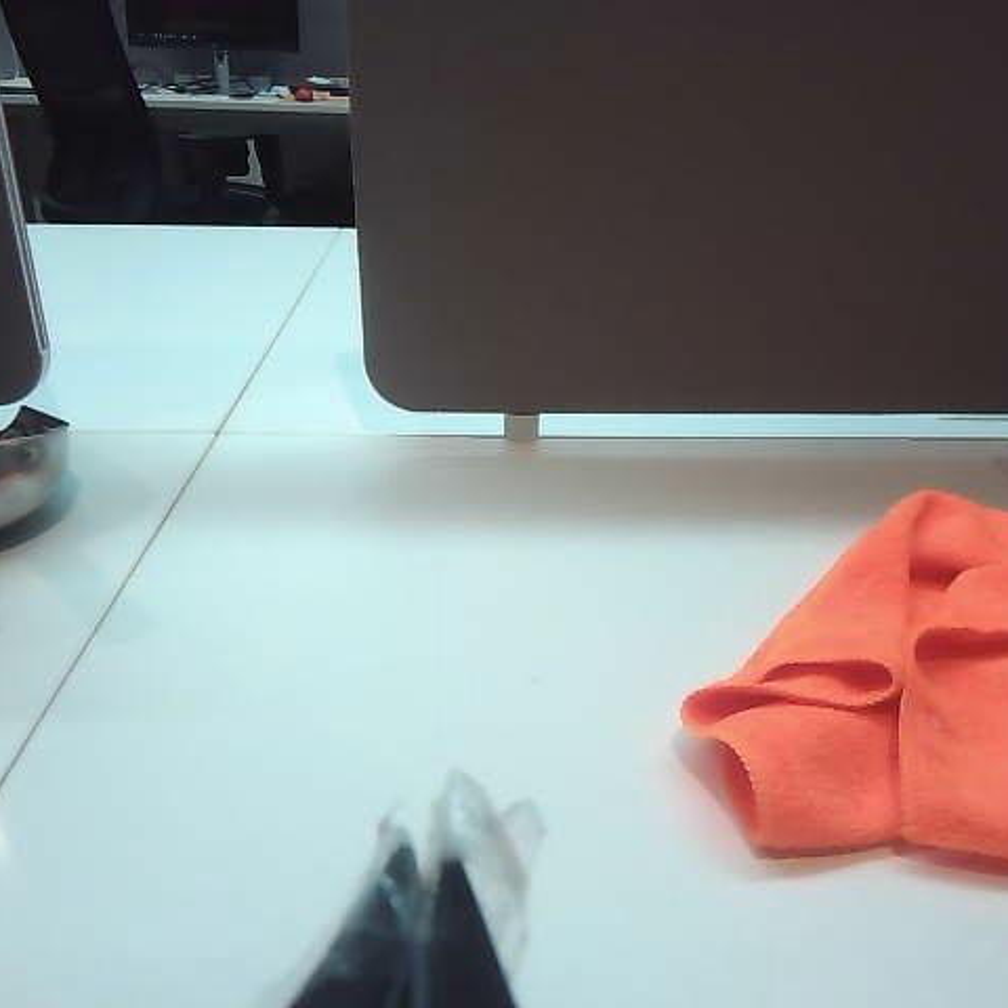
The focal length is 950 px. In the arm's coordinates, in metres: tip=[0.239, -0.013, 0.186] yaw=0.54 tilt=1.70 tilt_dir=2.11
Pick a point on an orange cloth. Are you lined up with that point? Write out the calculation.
Orange cloth: pixel (960, 696)
Where the gripper would land, going straight down: below the picture
Offset right in the picture ~ 0.180 m
Offset up in the picture ~ 0.245 m
Picture right, in the arm's axes = (cos(yaw), sin(yaw)) = (cos(0.54), sin(0.54)) = (0.858, 0.514)
Picture up, in the arm's axes = (-sin(yaw), cos(yaw)) = (-0.514, 0.858)
Move = offset right * picture right + offset up * picture up = 0.180 * (0.858, 0.514) + 0.245 * (-0.514, 0.858) = (0.029, 0.303) m
New position = tip + move = (0.239, -0.013) + (0.029, 0.303) = (0.268, 0.290) m
Length of the move = sqrt(0.029**2 + 0.303**2) = 0.304 m
Lined up (within 0.02 m)? 0.304 >= 0.02, so no
